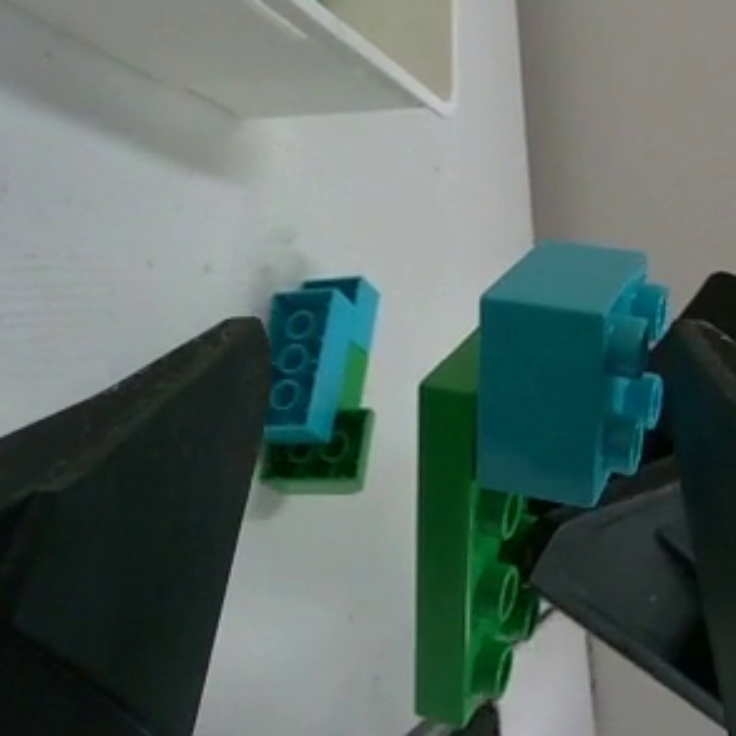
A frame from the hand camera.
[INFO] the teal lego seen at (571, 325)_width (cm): 2.8
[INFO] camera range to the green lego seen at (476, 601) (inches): 6.6
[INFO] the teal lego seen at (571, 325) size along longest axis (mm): 41
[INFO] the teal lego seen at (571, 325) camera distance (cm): 14.4
